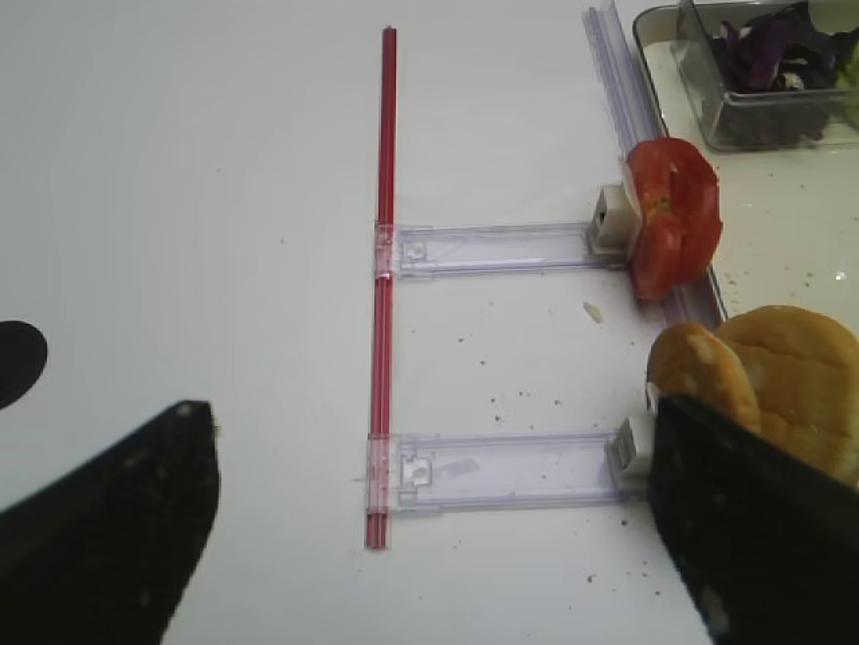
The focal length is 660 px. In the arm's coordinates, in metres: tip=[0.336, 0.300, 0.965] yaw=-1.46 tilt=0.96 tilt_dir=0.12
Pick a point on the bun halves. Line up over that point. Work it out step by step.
Bun halves: pixel (792, 364)
Going straight down, the gripper lands at: (434, 613)
Gap right in the image: about 0.146 m
Gap up in the image: about 0.078 m
Image right, in the arm's axes = (cos(yaw), sin(yaw)) = (cos(-1.46), sin(-1.46)) = (0.111, -0.994)
Image up, in the arm's axes = (-sin(yaw), cos(yaw)) = (0.994, 0.111)
Move = gap right * image right + gap up * image up = 0.146 * (0.111, -0.994) + 0.078 * (0.994, 0.111) = (0.094, -0.136) m
Target = tip + move = (0.336, 0.300) + (0.094, -0.136) = (0.430, 0.164) m
Length of the move = sqrt(0.094^2 + (-0.136)^2) = 0.165 m
Lined up before the move (within 0.02 m)? 0.165 >= 0.02, so no
